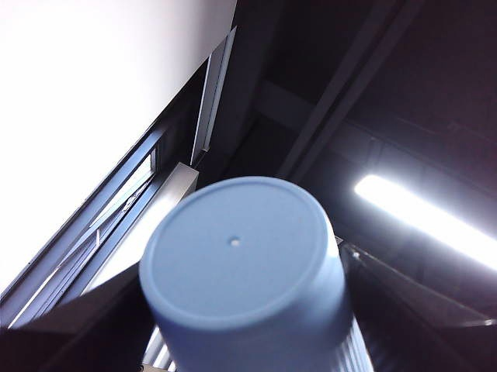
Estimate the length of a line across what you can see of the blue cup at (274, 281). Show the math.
Real size ≈ 5.1 cm
Edges: (155, 315), (340, 263)
Size in pixels = √((340 − 155)² + (315 − 263)²) = 192 px
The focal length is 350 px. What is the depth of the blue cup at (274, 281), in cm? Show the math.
Depth = focal length × real size ÷ size in pixels = 350 × 5.1 ÷ 192 = 9.3 cm
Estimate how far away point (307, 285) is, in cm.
8.7
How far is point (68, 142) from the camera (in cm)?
116.1
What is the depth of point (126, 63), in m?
1.240
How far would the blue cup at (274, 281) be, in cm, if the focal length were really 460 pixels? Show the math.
Depth = focal length × real size ÷ size in pixels = 460 × 5.1 ÷ 192 = 12.2 cm
